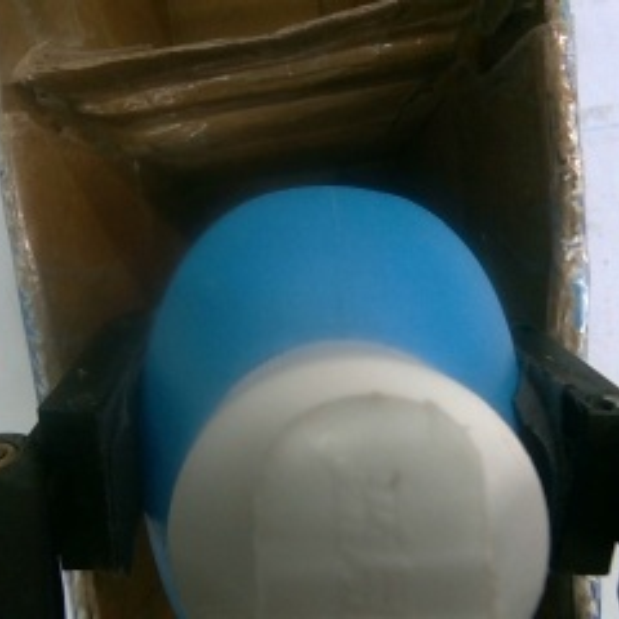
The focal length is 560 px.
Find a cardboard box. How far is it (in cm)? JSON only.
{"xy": [176, 107], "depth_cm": 14.5}
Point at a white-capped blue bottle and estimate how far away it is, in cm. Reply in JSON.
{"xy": [344, 493], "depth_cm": 5.3}
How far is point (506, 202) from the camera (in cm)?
11.8
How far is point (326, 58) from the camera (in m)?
0.128
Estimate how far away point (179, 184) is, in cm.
21.4
